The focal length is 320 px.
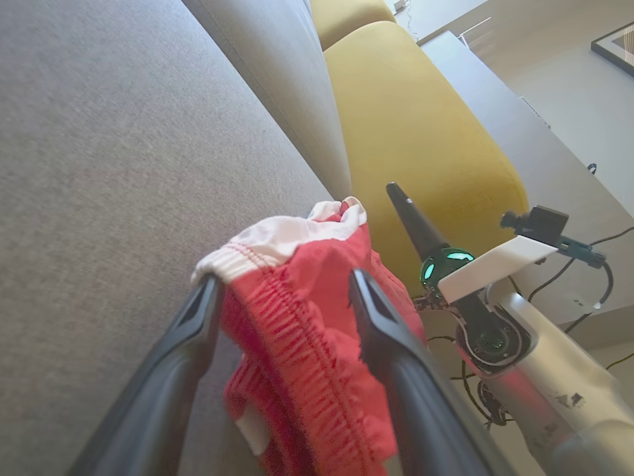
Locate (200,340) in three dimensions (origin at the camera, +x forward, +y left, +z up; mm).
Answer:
(76, 29, -25)

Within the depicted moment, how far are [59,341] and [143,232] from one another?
1.97 inches

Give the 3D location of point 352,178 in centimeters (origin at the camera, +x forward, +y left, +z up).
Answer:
(87.8, -9.4, 15.6)

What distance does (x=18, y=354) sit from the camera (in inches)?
2.84

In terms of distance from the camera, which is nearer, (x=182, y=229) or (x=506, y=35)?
(x=182, y=229)

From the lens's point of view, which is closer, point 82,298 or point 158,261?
point 82,298

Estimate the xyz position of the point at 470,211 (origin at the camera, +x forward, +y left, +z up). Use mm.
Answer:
(733, -330, 56)

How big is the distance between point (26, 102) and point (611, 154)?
5.336ft

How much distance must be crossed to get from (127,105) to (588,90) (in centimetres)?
185.1

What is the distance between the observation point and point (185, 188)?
15.2 centimetres

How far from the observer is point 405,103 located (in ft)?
3.16

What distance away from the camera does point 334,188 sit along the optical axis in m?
0.69

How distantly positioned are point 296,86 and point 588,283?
78.0 cm

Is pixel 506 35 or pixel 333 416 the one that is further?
pixel 506 35

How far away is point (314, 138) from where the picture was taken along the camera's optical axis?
614mm

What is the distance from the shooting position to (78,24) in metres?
0.13

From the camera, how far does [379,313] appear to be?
0.09 m

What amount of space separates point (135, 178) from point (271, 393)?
0.328 ft

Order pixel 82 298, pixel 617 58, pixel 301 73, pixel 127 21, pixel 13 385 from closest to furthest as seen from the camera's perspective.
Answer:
pixel 13 385 → pixel 82 298 → pixel 127 21 → pixel 301 73 → pixel 617 58

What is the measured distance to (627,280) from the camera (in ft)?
2.44

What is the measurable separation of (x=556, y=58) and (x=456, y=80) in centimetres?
57.6

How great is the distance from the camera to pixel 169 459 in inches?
2.23

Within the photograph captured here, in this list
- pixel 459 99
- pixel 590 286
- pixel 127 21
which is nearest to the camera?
pixel 127 21
